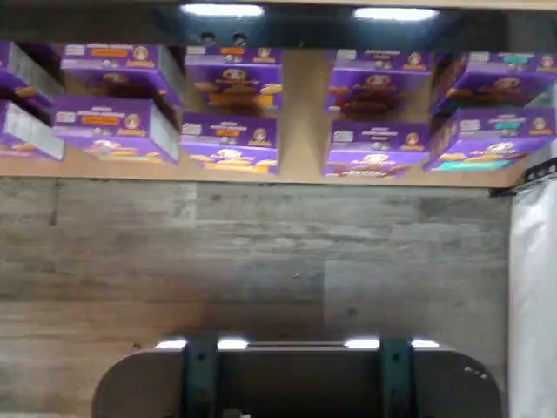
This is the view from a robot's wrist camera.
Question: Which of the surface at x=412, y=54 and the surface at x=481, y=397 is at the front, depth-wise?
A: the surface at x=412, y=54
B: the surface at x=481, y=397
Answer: B: the surface at x=481, y=397

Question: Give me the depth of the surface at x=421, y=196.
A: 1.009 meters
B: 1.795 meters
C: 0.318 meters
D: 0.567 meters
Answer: A: 1.009 meters

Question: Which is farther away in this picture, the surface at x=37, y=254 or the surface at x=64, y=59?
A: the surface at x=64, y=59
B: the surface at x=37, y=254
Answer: B: the surface at x=37, y=254

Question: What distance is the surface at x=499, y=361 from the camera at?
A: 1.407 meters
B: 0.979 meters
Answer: B: 0.979 meters

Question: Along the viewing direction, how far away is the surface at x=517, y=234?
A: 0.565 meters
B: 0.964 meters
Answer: B: 0.964 meters

